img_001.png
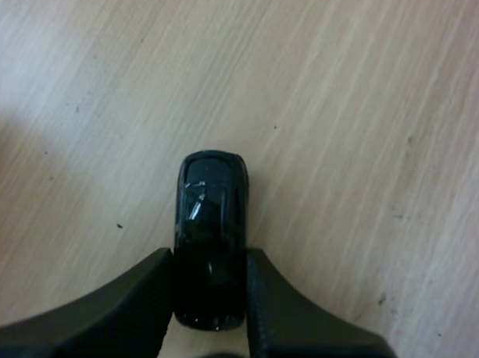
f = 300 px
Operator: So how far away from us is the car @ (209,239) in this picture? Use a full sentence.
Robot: From the viewpoint of this photo, the car @ (209,239) is 10.7 cm away.
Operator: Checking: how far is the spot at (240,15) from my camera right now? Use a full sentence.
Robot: Looking through the camera, the spot at (240,15) is about 14.4 cm away.
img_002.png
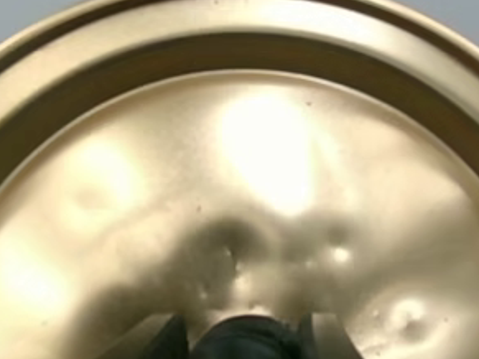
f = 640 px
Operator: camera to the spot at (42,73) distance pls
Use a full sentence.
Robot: The distance from the camera to the spot at (42,73) is 15.7 cm.
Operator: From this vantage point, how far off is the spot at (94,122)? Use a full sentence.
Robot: The spot at (94,122) has a depth from the camera of 16.2 cm.
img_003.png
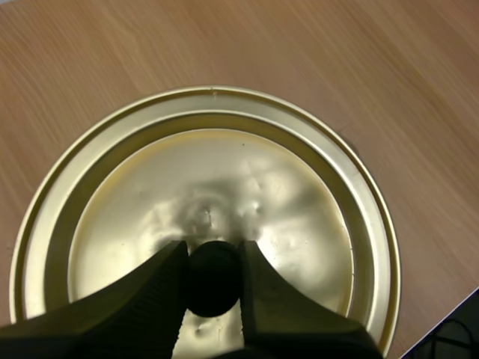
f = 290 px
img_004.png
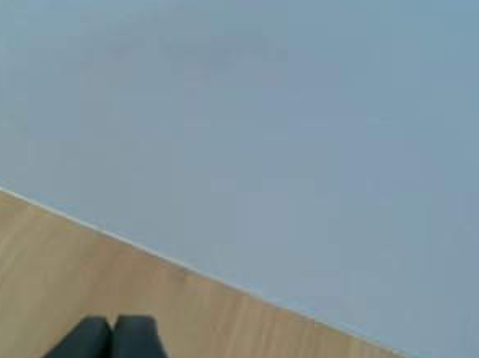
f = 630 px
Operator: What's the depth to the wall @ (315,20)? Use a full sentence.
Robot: From the viewpoint of this photo, the wall @ (315,20) is 33.3 cm away.
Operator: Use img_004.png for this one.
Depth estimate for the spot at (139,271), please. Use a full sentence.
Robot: Looking through the camera, the spot at (139,271) is about 45.4 cm away.
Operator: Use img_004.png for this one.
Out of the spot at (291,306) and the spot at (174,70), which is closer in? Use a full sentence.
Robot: Comparing the spot at (291,306) and the spot at (174,70), the smaller distance from the camera belongs to the spot at (174,70).
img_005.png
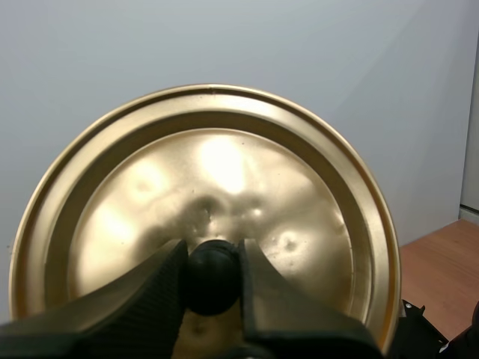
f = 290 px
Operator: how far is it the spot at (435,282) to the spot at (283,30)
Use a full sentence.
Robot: The Euclidean distance from the spot at (435,282) to the spot at (283,30) measures 56.9 cm.
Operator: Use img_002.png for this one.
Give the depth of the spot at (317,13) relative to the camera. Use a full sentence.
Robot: The distance from the camera to the spot at (317,13) is 15.7 cm.
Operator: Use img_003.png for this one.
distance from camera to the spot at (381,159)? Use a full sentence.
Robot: The distance from the camera to the spot at (381,159) is 27.0 cm.
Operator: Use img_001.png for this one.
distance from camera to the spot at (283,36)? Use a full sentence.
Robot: As far as I can tell, the spot at (283,36) is 13.9 cm from the camera.
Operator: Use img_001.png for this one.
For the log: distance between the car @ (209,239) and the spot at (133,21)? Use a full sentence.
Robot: A string stretched from the car @ (209,239) to the spot at (133,21) would measure 11.8 cm.
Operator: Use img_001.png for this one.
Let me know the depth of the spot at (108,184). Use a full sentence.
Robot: In camera coordinates, the spot at (108,184) has a depth of 14.0 cm.
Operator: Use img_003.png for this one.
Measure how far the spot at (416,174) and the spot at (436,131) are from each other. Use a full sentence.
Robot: From the spot at (416,174) to the spot at (436,131) it is 5.6 cm.
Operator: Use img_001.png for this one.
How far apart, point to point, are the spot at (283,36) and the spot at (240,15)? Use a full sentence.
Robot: A string stretched from the spot at (283,36) to the spot at (240,15) would measure 2.4 cm.
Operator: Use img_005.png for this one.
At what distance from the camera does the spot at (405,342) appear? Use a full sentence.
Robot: As far as I can tell, the spot at (405,342) is 35.3 cm from the camera.
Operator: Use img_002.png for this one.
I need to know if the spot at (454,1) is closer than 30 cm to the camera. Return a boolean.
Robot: False
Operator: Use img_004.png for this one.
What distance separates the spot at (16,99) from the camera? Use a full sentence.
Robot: The distance from the camera to the spot at (16,99) is 42.6 cm.
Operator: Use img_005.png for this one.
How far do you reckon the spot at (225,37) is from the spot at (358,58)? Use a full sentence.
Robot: The spot at (358,58) lies at a distance from the spot at (225,37) of about 24.2 cm.
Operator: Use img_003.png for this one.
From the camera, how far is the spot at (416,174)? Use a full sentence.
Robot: The camera's distance to the spot at (416,174) comes out to 27.0 cm.
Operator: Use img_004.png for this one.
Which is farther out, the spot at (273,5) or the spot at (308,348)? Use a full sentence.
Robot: For the spot at (273,5) versus the spot at (308,348), the deeper object is the spot at (308,348).
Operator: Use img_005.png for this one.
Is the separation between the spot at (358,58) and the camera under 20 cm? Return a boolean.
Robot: False
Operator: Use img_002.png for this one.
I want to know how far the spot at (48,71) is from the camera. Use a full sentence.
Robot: Along the camera's viewing axis, the spot at (48,71) is 15.7 cm out.
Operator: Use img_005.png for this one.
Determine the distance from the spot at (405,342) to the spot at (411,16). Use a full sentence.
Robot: The vector from the spot at (405,342) to the spot at (411,16) has a length of 52.3 cm.
